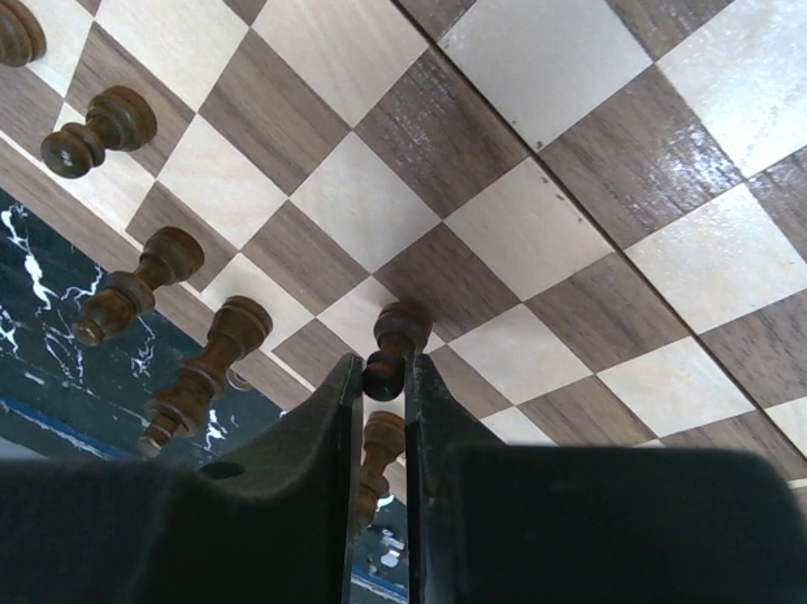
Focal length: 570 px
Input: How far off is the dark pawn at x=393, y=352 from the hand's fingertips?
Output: About 0.4 cm straight-line.
